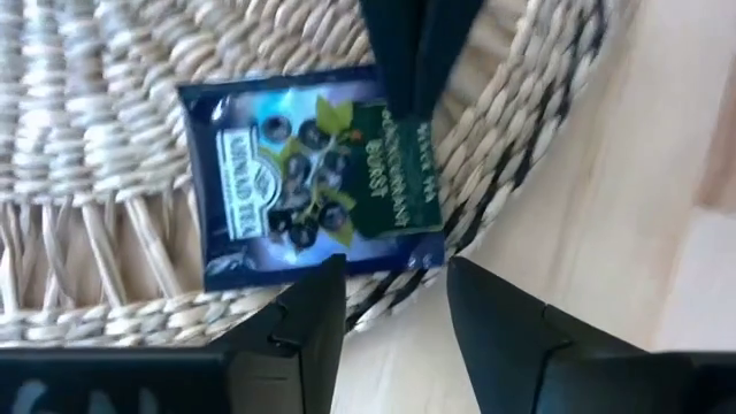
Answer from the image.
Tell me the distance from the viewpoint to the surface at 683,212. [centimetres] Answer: 13 cm
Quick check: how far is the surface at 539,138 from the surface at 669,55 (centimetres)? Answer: 6 cm
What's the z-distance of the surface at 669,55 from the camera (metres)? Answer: 0.13 m
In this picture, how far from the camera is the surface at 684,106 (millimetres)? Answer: 128 mm
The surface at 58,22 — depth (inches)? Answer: 4 in
